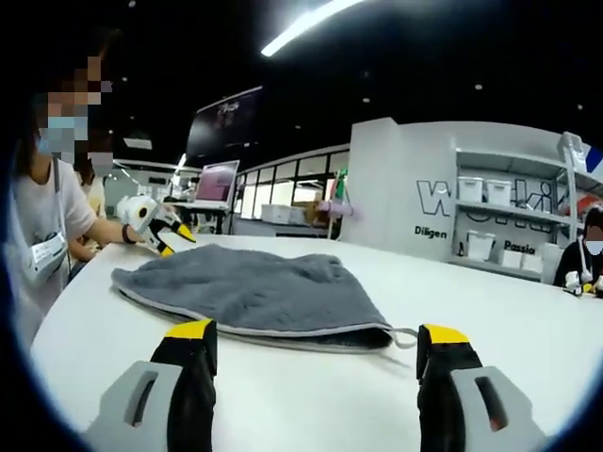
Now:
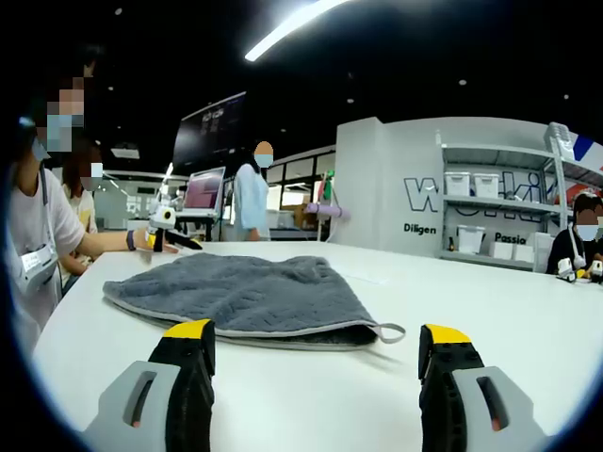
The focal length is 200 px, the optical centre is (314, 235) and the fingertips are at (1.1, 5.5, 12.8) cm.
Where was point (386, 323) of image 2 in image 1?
[403, 328]
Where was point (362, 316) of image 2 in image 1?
[377, 319]
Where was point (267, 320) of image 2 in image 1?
[279, 319]
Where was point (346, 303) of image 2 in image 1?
[360, 305]
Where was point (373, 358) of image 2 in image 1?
[385, 362]
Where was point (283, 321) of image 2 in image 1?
[296, 320]
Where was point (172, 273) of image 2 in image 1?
[183, 264]
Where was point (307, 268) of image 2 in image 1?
[320, 267]
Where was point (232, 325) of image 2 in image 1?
[243, 322]
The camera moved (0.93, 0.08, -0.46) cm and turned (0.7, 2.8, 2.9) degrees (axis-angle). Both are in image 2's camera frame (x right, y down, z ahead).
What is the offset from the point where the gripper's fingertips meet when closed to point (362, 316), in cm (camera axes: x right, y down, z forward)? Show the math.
Match in image 1: (377, 319)
Lens distortion: small
Without the rotation = (377, 319) rotated by (-0.7, -2.8, -2.9) degrees = (371, 318)
Disparity in x = 371 - 362 = 9 px, too small to triangulate
Estimated depth ≈ 19.6 cm
Right of the camera ≈ 5.1 cm
Down from the camera ≈ 8.6 cm
Offset = (right, down, depth) - fingertips = (5.1, 8.6, 19.6) - (1.1, 5.5, 12.8) = (4.0, 3.1, 6.8) cm
Between the fingers? no
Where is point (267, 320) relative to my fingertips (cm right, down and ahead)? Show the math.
Match in image 1: (279, 319)
Lens distortion: small
Without the rotation = (279, 319) rotated by (-0.7, -2.8, -2.9) degrees = (273, 325)
Disparity in x = 273 - 267 = 6 px, too small to triangulate
Estimated depth ≈ 18.8 cm
Right of the camera ≈ -4.8 cm
Down from the camera ≈ 8.7 cm
Offset = (right, down, depth) - fingertips = (-4.8, 8.7, 18.8) - (1.1, 5.5, 12.8) = (-5.9, 3.2, 6.0) cm
Between the fingers? no
